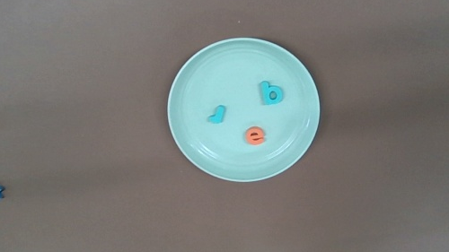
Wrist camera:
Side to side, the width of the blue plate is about 19.6 centimetres.
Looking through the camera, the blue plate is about 47.4 centimetres away.
